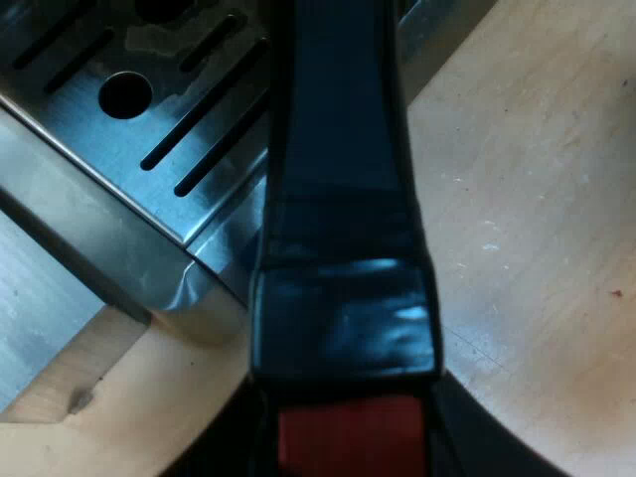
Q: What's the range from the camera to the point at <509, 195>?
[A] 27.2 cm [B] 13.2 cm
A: A
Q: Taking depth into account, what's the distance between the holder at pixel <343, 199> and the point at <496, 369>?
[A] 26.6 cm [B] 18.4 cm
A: B
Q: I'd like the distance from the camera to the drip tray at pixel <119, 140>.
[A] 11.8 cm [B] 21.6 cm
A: B
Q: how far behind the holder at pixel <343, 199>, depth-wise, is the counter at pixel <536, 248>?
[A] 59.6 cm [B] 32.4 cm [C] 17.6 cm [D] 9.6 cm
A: C
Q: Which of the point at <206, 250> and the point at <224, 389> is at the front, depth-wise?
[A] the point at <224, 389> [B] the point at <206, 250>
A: B
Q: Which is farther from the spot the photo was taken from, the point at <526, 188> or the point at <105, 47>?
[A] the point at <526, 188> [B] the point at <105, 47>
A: A
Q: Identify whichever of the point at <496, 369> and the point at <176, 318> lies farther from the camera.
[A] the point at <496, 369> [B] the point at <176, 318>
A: A
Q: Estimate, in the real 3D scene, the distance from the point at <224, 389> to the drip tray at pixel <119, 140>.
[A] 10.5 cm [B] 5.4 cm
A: A
